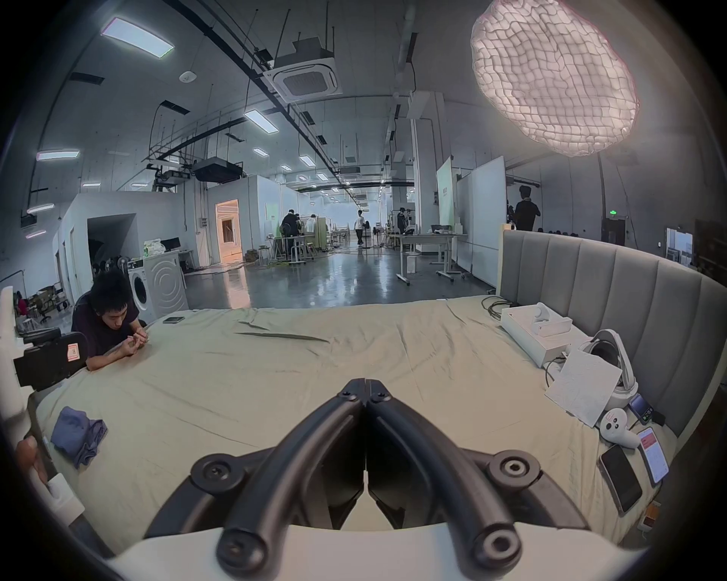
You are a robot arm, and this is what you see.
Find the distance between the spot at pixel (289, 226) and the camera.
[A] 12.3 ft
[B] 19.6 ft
B

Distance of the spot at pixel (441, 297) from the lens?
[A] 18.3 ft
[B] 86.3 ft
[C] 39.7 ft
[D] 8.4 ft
D

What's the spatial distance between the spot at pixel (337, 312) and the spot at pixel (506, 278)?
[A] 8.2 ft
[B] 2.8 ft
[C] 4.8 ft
B

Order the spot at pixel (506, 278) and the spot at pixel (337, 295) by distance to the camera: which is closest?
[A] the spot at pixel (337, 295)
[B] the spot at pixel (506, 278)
B

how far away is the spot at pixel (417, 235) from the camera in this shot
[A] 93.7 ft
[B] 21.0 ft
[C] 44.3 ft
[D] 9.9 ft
D

